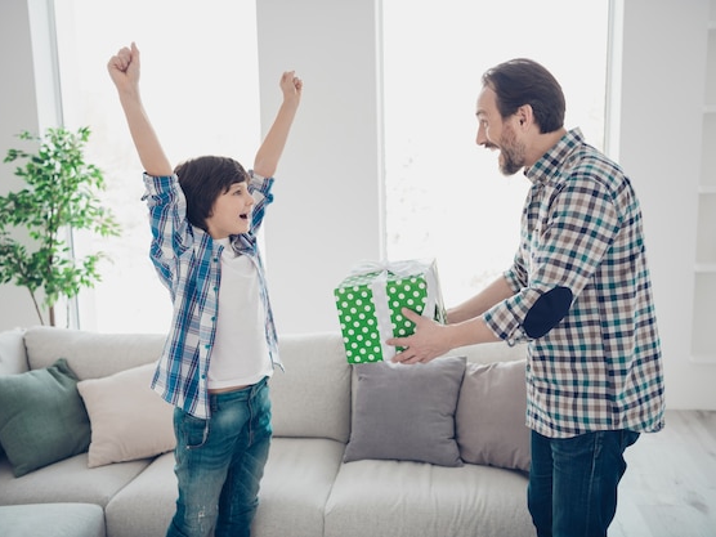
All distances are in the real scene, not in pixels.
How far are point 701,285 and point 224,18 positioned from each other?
3.24 m

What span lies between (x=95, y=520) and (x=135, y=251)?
2.56m

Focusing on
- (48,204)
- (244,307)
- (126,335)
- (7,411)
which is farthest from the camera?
(48,204)

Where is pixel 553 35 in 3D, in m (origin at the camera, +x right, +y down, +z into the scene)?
(1.14, -1.36, 3.73)

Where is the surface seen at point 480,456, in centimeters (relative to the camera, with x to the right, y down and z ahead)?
(40, 62, 211)

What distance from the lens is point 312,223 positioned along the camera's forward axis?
3.81 meters

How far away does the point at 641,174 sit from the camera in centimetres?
354

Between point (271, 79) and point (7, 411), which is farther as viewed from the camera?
point (271, 79)

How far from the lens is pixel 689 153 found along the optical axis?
349 cm

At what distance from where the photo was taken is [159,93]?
4.04 metres

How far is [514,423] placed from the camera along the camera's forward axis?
2.09 meters

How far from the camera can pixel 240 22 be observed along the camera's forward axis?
3.93 metres

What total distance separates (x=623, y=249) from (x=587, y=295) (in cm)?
12

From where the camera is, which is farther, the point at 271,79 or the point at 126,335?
the point at 271,79

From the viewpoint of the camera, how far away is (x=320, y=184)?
12.4 feet

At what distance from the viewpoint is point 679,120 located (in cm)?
347

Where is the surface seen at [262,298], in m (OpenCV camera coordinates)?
(-0.26, 0.08, 1.74)

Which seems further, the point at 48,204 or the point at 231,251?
the point at 48,204

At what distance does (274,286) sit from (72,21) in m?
2.15

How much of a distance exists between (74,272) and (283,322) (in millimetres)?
1218

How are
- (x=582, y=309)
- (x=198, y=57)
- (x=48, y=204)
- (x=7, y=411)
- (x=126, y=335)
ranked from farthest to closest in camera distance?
1. (x=198, y=57)
2. (x=48, y=204)
3. (x=126, y=335)
4. (x=7, y=411)
5. (x=582, y=309)

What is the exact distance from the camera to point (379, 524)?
189cm

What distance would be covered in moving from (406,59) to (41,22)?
7.29 feet
